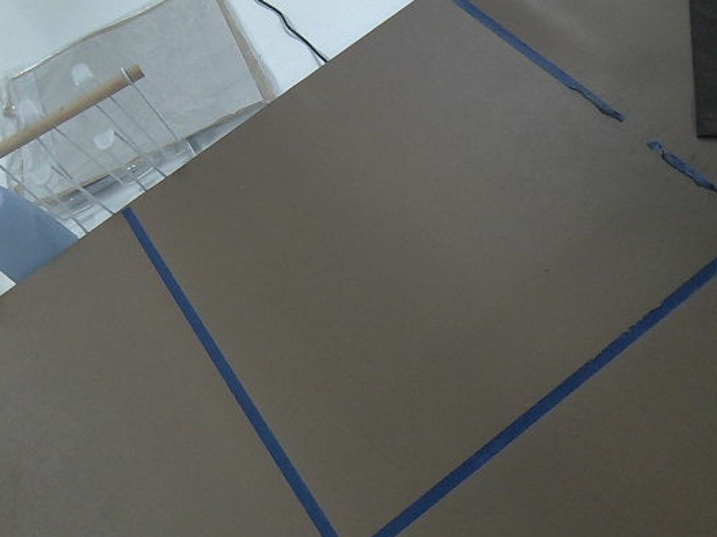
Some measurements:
Judging from the image, how far is pixel <503, 324> from pixel <243, 305>?
1) 34.7 cm 2) 14.5 cm 3) 22.4 cm
3
Kindly provide the distance between pixel <454, 156> and pixel <432, 103>.
1) 11.9 cm 2) 6.6 cm 3) 21.3 cm
2
Give the 3D distance separating pixel <224, 282> and pixel <375, 210>.
1) 32.4 cm 2) 15.1 cm 3) 7.0 cm
2
What's the camera's distance to pixel <243, 305>?
1) 85.0 cm 2) 55.9 cm
2
How far into the scene is pixel <454, 156>, counting from the camera?
1) 31.3 cm 2) 106.0 cm 3) 57.6 cm 4) 194.9 cm
3
Of pixel <155, 507> and pixel <432, 103>, which sits deeper in the scene?
1) pixel <432, 103> 2) pixel <155, 507>
1
